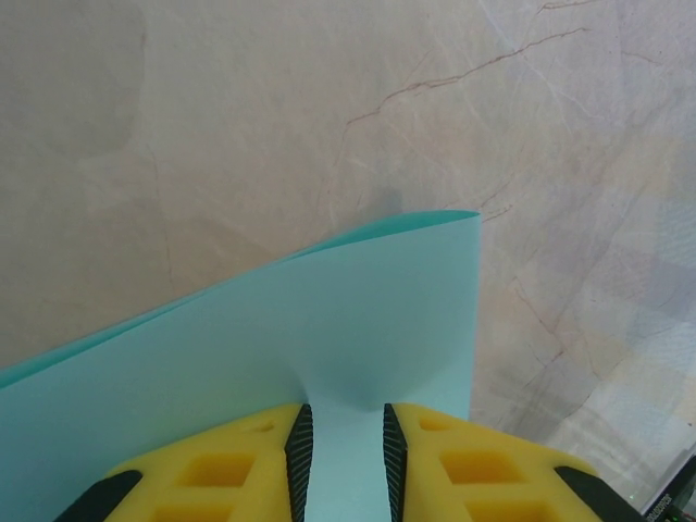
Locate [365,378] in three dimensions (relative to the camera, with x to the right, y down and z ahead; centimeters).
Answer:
(0.5, 2.6, 9.7)

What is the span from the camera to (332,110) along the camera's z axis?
0.071 meters

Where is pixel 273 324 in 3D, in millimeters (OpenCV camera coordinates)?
(-12, 11, 77)

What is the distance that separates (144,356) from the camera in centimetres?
6.6

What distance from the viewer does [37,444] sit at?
62 millimetres

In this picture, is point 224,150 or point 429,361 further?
point 429,361

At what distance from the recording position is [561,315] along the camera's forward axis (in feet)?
0.491

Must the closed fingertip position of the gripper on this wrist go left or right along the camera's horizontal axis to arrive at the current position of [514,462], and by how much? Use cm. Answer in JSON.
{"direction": "right", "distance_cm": 2.5}

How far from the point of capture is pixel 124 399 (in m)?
0.066

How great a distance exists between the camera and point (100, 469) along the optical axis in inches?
2.70

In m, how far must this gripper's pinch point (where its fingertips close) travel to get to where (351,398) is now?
0.006

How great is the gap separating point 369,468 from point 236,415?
50mm

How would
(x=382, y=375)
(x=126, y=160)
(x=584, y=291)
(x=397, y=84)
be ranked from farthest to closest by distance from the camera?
1. (x=584, y=291)
2. (x=382, y=375)
3. (x=397, y=84)
4. (x=126, y=160)

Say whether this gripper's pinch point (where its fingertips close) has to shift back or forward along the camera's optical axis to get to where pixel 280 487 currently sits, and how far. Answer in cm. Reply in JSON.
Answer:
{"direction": "back", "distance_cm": 3.2}

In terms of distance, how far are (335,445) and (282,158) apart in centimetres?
6.9

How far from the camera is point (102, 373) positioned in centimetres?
6.3

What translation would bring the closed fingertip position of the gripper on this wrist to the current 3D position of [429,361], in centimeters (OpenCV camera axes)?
(2.1, -1.0, 1.5)

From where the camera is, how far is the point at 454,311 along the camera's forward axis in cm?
10.6

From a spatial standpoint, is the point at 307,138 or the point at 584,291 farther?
the point at 584,291

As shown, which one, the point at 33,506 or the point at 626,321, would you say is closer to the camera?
the point at 33,506

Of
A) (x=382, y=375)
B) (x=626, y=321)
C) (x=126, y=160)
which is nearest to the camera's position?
(x=126, y=160)

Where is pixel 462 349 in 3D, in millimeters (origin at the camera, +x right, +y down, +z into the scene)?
(33, 23, 115)

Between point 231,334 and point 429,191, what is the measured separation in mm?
50

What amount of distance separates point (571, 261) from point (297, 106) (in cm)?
11.2

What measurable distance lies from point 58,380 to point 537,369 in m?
0.147

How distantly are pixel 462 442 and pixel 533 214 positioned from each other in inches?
2.82

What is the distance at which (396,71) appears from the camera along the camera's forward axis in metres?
0.076
